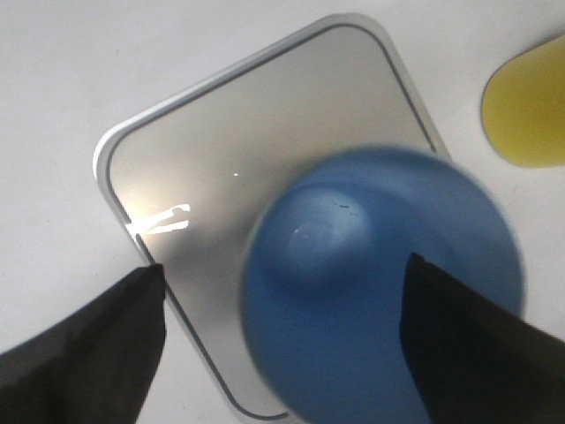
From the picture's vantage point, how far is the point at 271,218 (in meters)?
0.188

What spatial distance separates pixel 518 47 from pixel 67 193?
25.0 cm

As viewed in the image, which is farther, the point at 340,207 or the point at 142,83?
the point at 142,83

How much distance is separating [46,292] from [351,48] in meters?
0.180

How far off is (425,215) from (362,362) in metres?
0.055

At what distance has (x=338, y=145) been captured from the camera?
190mm

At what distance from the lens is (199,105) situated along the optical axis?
0.592ft

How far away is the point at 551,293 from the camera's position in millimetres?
246

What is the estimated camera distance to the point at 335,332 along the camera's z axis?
16.5 centimetres

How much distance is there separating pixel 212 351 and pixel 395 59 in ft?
0.494

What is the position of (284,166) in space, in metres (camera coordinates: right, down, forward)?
(0.001, -0.011, 0.186)

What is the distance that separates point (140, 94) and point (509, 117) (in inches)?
7.16

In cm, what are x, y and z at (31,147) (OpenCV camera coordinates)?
(-11.8, -2.1, 20.5)

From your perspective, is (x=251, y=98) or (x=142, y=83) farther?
(x=142, y=83)

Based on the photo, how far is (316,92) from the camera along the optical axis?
0.619 feet

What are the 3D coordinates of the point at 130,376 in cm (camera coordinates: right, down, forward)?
(-3.2, 3.9, 9.1)

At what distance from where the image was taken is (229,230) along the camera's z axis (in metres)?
0.184

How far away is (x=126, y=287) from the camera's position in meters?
0.098

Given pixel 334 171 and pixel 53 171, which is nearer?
pixel 334 171

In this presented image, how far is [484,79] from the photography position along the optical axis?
0.239 metres

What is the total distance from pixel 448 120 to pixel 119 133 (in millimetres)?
167
